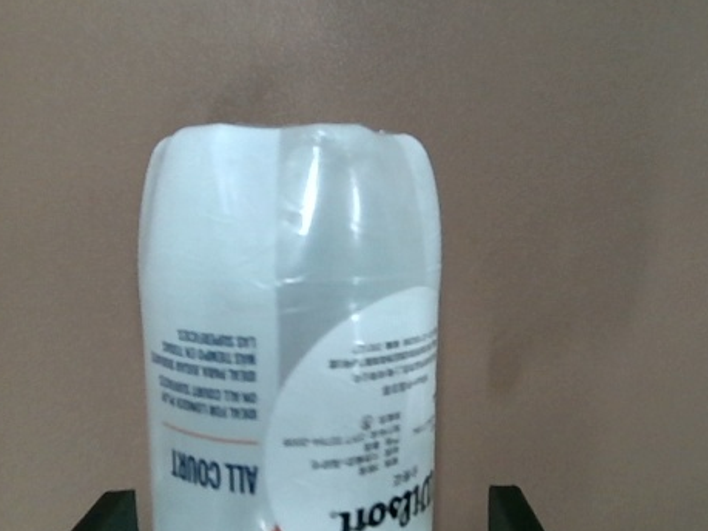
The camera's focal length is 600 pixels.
Is the can at column 295, row 372 less than 30 millimetres from where the fingers end? (Y/N)
N

